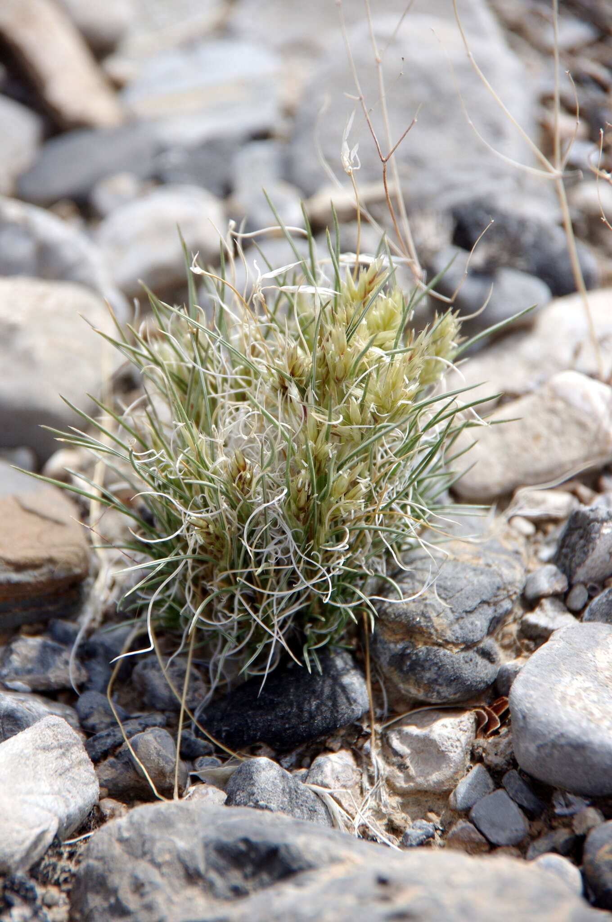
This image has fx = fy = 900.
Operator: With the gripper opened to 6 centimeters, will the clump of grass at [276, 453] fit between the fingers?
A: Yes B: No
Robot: B
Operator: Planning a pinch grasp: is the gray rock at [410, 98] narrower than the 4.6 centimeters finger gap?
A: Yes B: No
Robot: B
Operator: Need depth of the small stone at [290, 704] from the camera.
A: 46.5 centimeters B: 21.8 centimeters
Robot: B
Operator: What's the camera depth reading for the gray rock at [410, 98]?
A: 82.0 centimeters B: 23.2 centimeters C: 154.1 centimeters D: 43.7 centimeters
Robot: D
